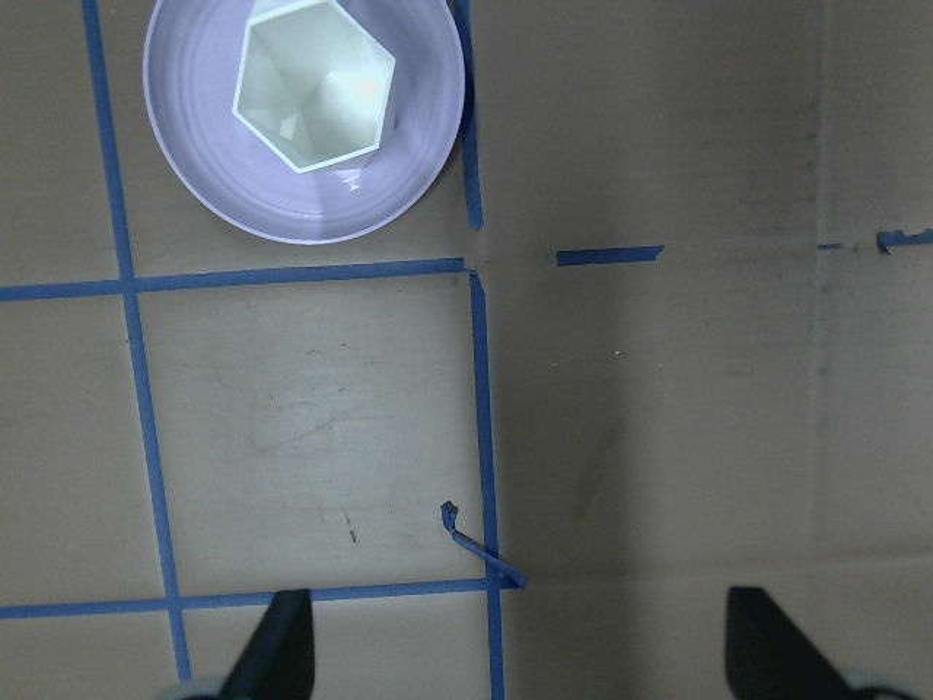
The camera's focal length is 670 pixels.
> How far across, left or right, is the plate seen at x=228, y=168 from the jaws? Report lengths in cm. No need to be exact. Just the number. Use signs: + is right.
-17
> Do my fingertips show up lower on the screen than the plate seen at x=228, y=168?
yes
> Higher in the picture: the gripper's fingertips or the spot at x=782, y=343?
the spot at x=782, y=343
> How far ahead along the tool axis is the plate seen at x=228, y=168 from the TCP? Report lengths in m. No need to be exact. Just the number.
0.30
